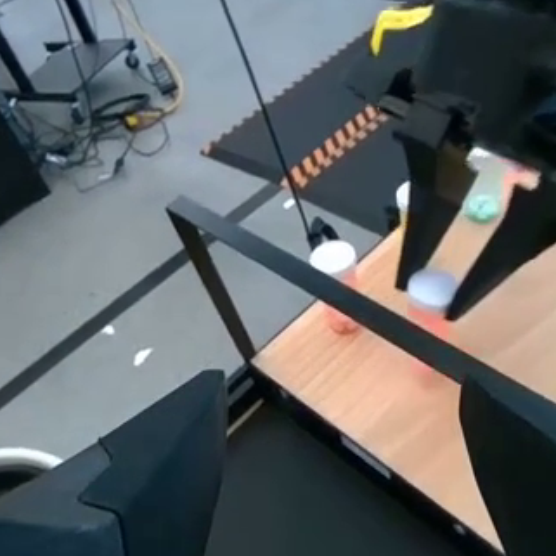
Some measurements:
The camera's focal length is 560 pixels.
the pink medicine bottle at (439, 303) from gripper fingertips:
17.3 centimetres
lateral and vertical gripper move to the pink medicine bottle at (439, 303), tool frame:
right: 5.6 centimetres; down: 3.9 centimetres
